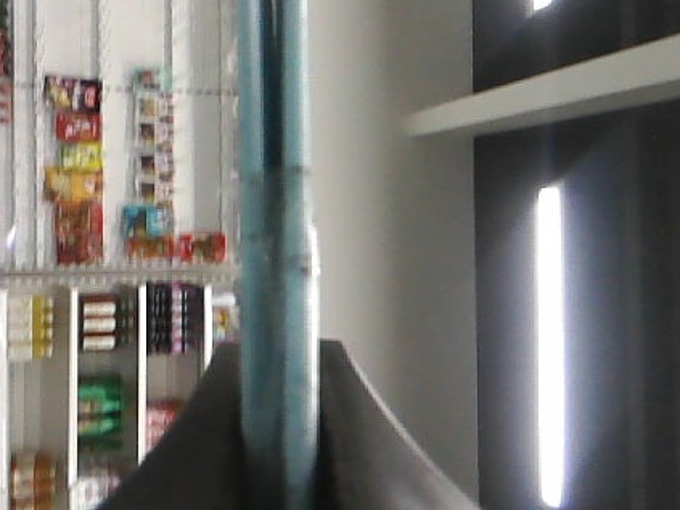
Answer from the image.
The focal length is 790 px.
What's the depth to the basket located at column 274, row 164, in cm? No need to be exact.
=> 10 cm
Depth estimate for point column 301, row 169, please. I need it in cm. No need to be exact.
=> 11 cm
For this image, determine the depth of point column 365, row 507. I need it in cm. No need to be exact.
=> 8 cm
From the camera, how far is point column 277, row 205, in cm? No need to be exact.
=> 10 cm
